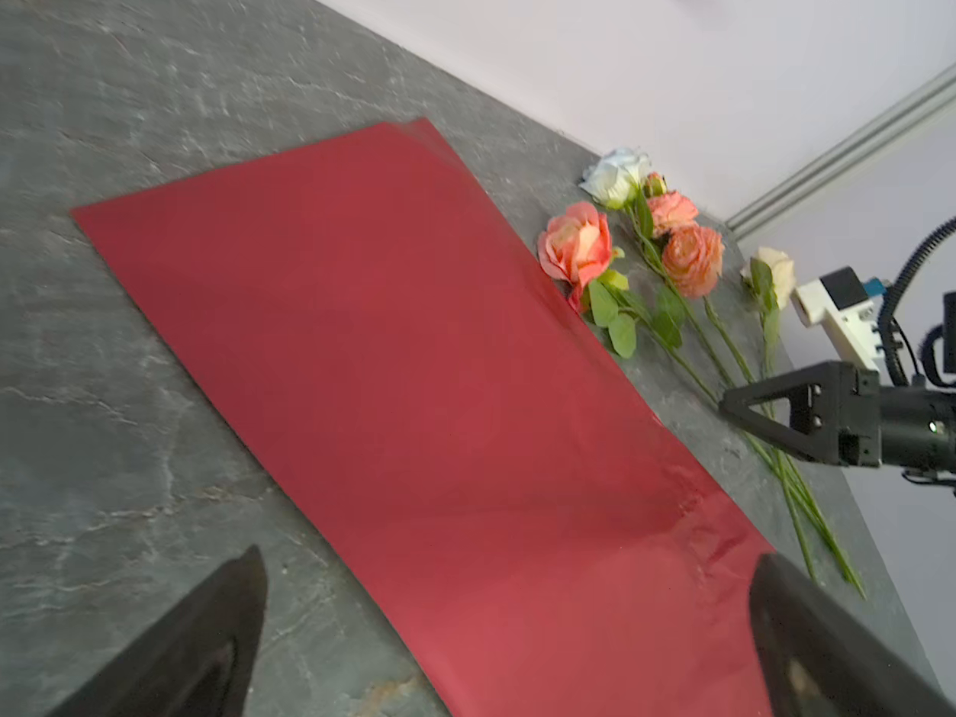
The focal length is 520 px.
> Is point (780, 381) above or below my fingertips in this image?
above
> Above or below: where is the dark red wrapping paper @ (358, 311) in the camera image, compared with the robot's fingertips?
above
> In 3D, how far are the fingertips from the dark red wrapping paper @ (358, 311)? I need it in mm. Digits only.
234
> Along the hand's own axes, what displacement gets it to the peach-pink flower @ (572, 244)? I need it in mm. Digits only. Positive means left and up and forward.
[-72, -69, 342]
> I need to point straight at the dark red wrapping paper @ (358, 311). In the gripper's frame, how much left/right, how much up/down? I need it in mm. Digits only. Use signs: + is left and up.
[77, -59]
